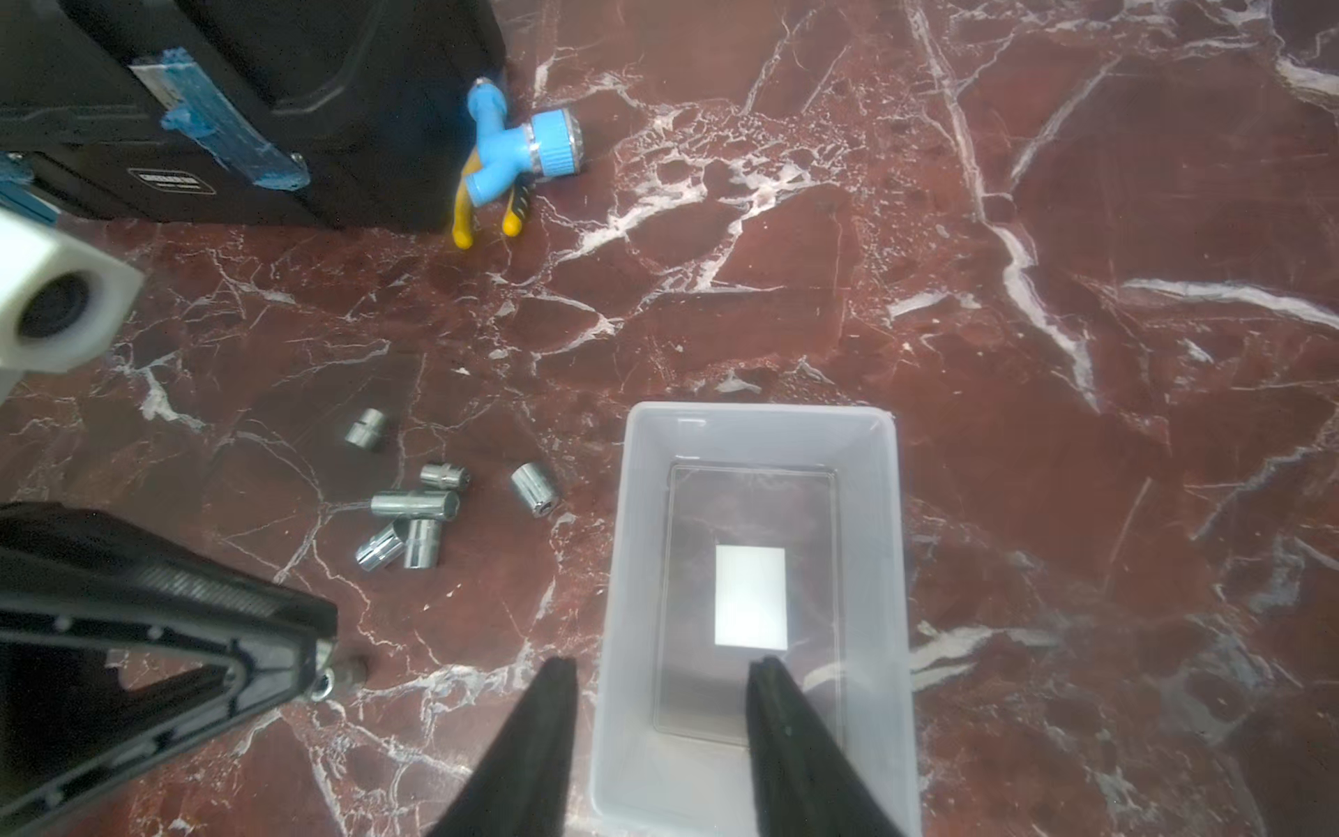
In reality, the plain white label at (750, 568) is 0.035 m wide.
The camera is separated from the storage box at (760, 501) by 0.256 m.
The estimated depth of the plain white label at (750, 568) from the camera is 0.246 m.
